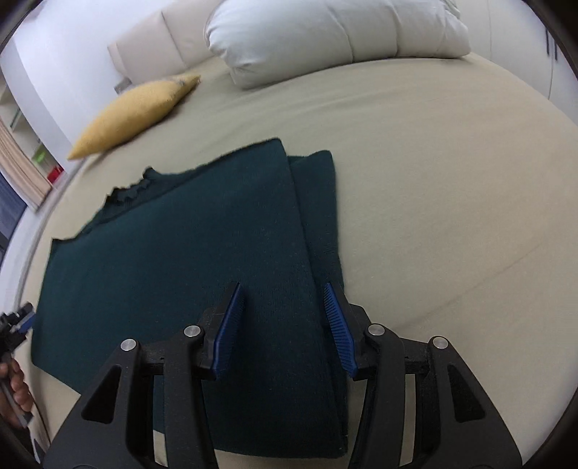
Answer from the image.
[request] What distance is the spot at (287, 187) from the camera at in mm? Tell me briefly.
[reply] Depth: 175 millimetres.
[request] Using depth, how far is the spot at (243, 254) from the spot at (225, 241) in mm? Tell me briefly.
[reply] About 20 millimetres apart.
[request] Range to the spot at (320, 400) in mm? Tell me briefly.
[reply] The spot at (320, 400) sits about 91 millimetres away.
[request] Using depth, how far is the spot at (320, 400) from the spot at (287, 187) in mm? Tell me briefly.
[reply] Best guess: 150 millimetres.
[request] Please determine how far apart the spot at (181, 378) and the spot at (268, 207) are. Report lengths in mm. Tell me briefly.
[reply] Approximately 137 millimetres.
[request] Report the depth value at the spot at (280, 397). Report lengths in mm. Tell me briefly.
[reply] 95 millimetres, roughly.
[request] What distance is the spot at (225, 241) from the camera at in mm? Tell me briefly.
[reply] Its depth is about 161 millimetres.
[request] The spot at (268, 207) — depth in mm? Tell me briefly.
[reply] Somewhere near 170 millimetres.
